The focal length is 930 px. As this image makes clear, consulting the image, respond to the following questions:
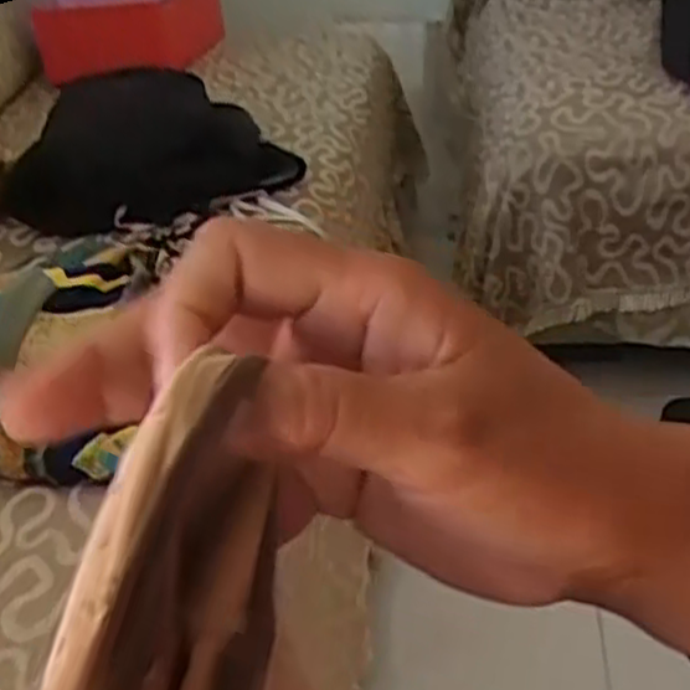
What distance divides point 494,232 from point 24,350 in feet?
2.058

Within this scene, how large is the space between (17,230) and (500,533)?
32.93 inches

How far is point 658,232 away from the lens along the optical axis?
1.068 m

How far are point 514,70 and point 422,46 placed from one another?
0.418 m

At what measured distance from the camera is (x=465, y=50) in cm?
149.4

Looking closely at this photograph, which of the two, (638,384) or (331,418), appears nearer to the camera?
(331,418)

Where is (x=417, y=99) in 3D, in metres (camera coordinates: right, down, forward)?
(0.132, -0.446, 1.715)

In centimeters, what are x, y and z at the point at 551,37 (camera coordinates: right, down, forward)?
(26.0, -38.7, 119.1)

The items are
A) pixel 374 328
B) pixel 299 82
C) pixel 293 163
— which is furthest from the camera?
pixel 299 82

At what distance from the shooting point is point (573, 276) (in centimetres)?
112.6

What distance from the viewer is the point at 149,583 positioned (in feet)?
0.557

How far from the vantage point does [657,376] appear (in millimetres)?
1188

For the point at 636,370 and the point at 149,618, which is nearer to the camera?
the point at 149,618

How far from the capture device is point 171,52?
1359 millimetres

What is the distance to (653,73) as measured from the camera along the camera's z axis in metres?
1.060

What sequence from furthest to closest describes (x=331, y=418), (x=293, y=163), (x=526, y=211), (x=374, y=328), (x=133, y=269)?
(x=526, y=211) → (x=293, y=163) → (x=133, y=269) → (x=374, y=328) → (x=331, y=418)

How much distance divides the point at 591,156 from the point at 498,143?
155 millimetres

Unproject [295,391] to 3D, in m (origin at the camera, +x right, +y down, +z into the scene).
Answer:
(-0.010, 0.010, 0.198)

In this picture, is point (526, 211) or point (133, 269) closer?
point (133, 269)

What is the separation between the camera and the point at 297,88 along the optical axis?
1204 millimetres

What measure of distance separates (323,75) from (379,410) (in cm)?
109.4

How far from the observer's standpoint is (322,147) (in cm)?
104.8

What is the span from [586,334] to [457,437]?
3.417ft
